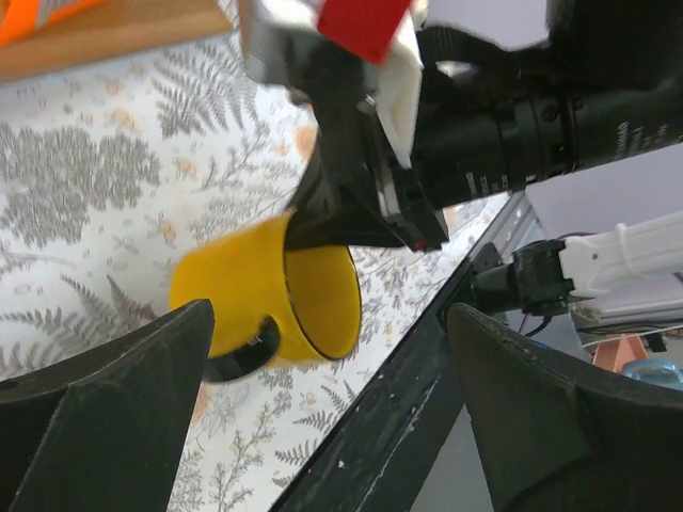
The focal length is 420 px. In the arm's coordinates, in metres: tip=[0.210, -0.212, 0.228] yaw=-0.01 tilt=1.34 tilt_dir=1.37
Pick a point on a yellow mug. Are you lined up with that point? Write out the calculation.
Yellow mug: pixel (285, 304)
Where the gripper would land, going straight down: (253, 335)
Offset right in the image ≈ 0.011 m
Offset up in the image ≈ 0.015 m
Image right, in the arm's axes = (cos(yaw), sin(yaw)) = (cos(-0.01), sin(-0.01)) = (1.000, -0.010)
Image up, in the arm's axes = (-sin(yaw), cos(yaw)) = (0.010, 1.000)
Move = offset right × image right + offset up × image up = 0.011 × (1.000, -0.010) + 0.015 × (0.010, 1.000) = (0.011, 0.015) m
Goal = tip + move = (0.210, -0.212) + (0.011, 0.015) = (0.221, -0.197) m
Length of the move = √(0.011² + 0.015²) = 0.019 m
Lined up (within 0.02 m)? 0.019 < 0.02, so yes
